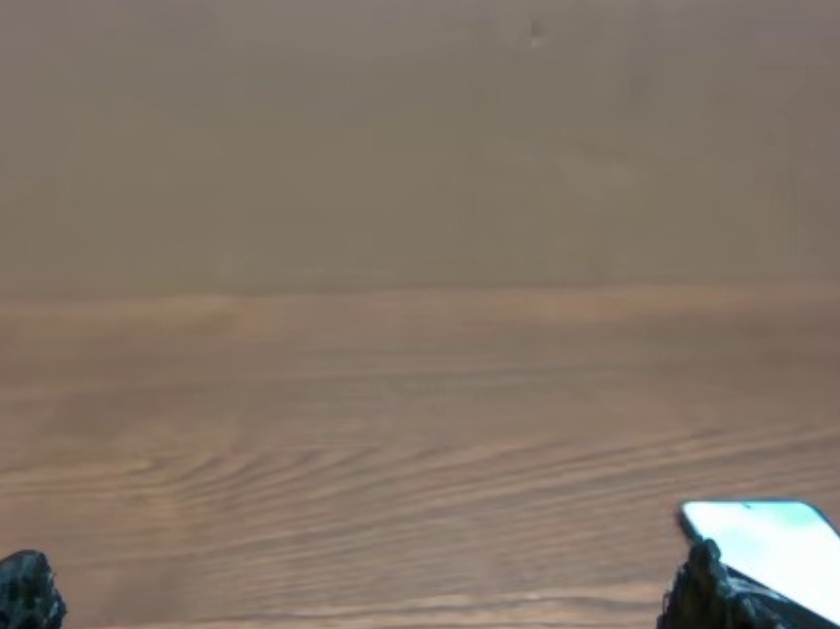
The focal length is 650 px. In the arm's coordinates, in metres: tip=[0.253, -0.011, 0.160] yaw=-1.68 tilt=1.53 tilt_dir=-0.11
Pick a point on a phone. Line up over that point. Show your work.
Phone: at (781, 544)
Going straight down, the gripper lands: below the picture
Gap right in the picture ≈ 0.213 m
Gap up in the picture ≈ 0.176 m
Picture right, in the arm's axes = (cos(yaw), sin(yaw)) = (cos(-1.68), sin(-1.68)) = (-0.109, -0.994)
Picture up, in the arm's axes = (-sin(yaw), cos(yaw)) = (0.994, -0.109)
Move = gap right × picture right + gap up × picture up = 0.213 × (-0.109, -0.994) + 0.176 × (0.994, -0.109) = (0.152, -0.231) m
New position = tip + move = (0.253, -0.011) + (0.152, -0.231) = (0.405, -0.242) m
Distance to move = √(0.152² + (-0.231)²) = 0.277 m
Lined up to begin with (within 0.02 m)? 0.277 ≥ 0.02, so no
